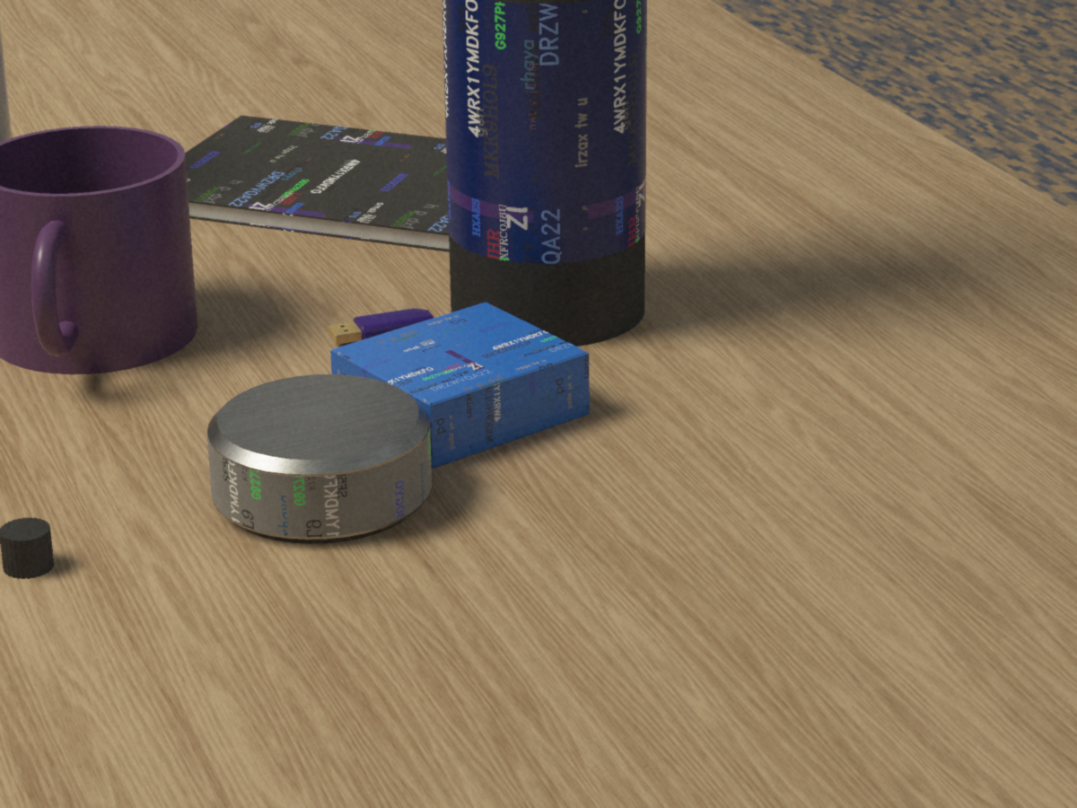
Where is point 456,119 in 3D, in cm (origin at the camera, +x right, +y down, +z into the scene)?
(-3.5, -12.2, 110.0)

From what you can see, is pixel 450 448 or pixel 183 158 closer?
pixel 450 448

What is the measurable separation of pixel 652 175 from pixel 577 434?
31.2 centimetres

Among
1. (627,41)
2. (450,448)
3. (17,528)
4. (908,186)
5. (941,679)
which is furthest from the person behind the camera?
(908,186)

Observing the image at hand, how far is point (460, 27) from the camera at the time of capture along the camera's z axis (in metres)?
1.078

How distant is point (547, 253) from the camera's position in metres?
1.102

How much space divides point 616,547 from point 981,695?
0.526 feet

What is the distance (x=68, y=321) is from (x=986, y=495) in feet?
1.290

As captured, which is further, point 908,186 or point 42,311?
point 908,186

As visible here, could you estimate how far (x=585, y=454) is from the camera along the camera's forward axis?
1024 millimetres

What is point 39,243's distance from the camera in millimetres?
1051

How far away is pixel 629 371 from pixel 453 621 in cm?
22.6

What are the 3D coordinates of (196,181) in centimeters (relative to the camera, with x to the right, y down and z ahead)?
(-17.3, -11.2, 129.3)

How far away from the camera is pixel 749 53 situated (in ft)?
4.963

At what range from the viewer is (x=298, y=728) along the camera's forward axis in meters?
0.840

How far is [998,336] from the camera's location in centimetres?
112.7

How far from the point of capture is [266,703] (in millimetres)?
854
